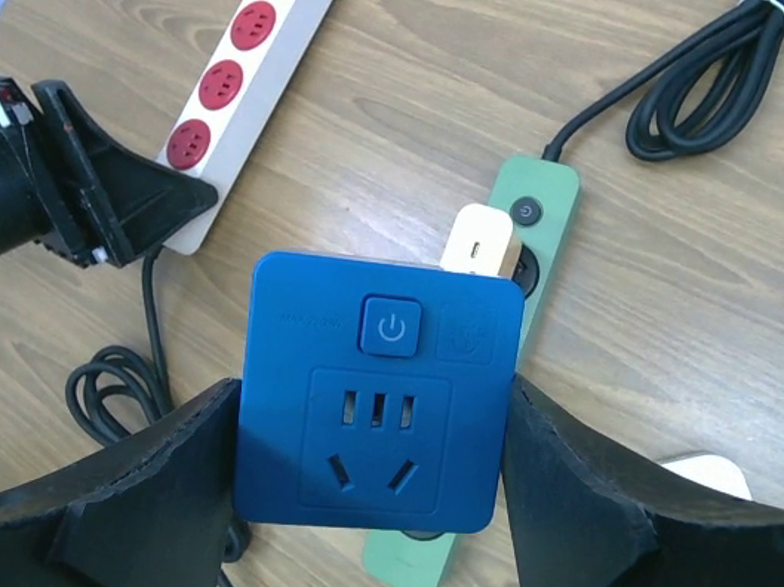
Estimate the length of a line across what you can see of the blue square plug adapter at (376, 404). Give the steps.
True size ~ 5.7 cm
Opposite edges: (364, 526), (391, 264)
Apparent size = sqrt((391 - 364)**2 + (526 - 264)**2) = 263 px
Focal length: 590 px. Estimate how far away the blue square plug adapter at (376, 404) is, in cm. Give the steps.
Depth = focal length * true size / apparent size = 590 * 5.7 / 263 = 12.8 cm
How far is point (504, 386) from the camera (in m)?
0.13
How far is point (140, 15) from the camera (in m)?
0.46
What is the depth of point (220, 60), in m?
0.39
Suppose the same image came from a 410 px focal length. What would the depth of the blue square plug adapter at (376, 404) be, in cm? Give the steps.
Depth = focal length * true size / apparent size = 410 * 5.7 / 263 = 8.9 cm
